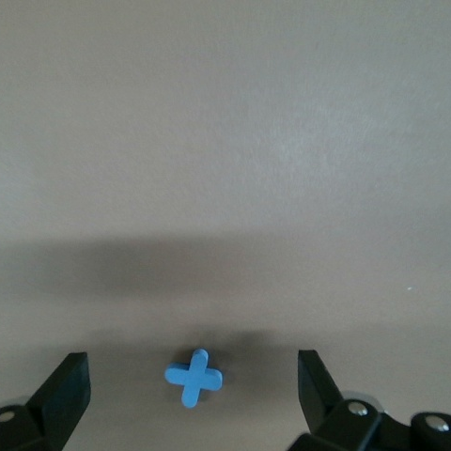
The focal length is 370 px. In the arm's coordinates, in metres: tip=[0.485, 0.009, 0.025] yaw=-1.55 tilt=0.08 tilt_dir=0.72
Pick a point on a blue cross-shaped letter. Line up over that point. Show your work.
Blue cross-shaped letter: at (197, 378)
Going straight down, the gripper lands at: (199, 335)
Gap right in the image ≈ 0.000 m
Gap up in the image ≈ -0.020 m
Image right, in the arm's axes = (cos(yaw), sin(yaw)) = (cos(-1.55), sin(-1.55)) = (0.021, -1.000)
Image up, in the arm's axes = (-sin(yaw), cos(yaw)) = (1.000, 0.021)
Move = gap right · image right + gap up · image up = 0.000 · (0.021, -1.000) + (-0.020) · (1.000, 0.021) = (-0.020, 0.000) m
Goal = tip + move = (0.485, 0.009) + (-0.020, 0.000) = (0.465, 0.009) m
Length of the move = √((-0.020)² + 0.000²) = 0.02000 m
Lined up before the move (within 0.02 m)? 0.02000 ≥ 0.02, so no
